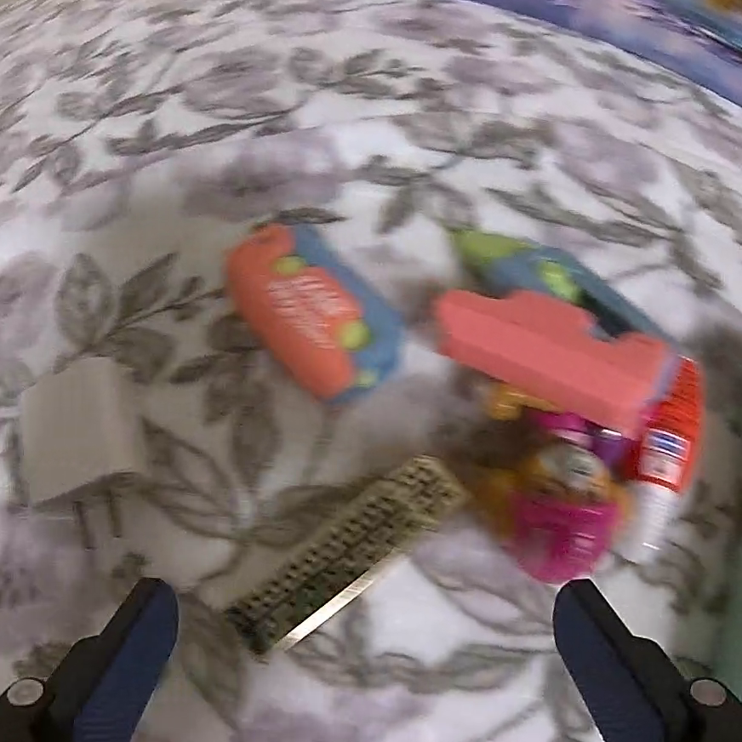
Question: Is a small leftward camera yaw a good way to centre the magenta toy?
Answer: no

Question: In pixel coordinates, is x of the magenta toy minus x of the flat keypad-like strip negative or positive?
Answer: positive

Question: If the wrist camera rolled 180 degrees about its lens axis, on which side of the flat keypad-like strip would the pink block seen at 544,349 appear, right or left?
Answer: left

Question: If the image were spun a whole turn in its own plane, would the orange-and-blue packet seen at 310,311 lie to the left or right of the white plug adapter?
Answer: right

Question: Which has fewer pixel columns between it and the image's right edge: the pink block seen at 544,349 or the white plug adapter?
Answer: the pink block

